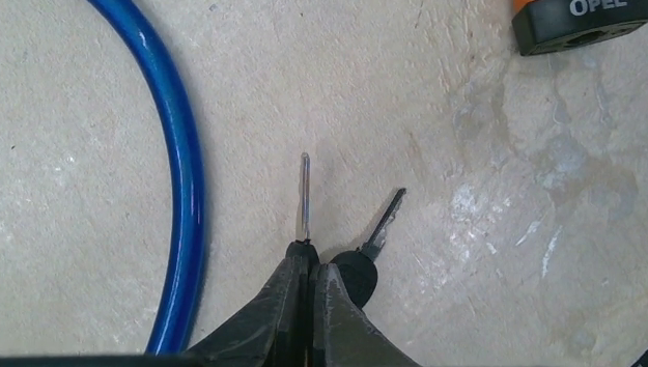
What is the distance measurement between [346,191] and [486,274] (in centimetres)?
6.7

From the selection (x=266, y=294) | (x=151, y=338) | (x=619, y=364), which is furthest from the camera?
(x=619, y=364)

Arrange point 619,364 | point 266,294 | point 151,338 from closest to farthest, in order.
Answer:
point 266,294
point 151,338
point 619,364

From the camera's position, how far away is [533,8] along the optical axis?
0.162 m

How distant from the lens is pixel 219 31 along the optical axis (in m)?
0.173

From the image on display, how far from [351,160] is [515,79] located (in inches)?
2.95

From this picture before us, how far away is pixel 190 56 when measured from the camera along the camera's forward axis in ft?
0.566

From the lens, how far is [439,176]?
0.178 metres

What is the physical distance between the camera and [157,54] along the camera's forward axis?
16.3cm

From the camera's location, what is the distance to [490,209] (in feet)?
0.589

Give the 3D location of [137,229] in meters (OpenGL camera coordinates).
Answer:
(-0.071, -0.018, -0.171)

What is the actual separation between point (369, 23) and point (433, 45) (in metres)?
0.027

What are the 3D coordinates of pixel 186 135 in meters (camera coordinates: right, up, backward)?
(-0.050, 0.017, -0.163)

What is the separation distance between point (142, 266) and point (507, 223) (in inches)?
5.75

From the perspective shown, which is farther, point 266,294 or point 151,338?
point 151,338

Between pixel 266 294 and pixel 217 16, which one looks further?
pixel 217 16

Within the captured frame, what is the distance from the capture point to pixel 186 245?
0.163m

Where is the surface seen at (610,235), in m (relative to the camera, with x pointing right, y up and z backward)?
(0.121, -0.022, -0.183)

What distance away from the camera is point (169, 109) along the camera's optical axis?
0.533 ft

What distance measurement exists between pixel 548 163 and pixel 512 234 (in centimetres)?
3.3

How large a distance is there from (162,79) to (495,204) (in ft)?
0.449

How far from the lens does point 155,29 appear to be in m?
0.172
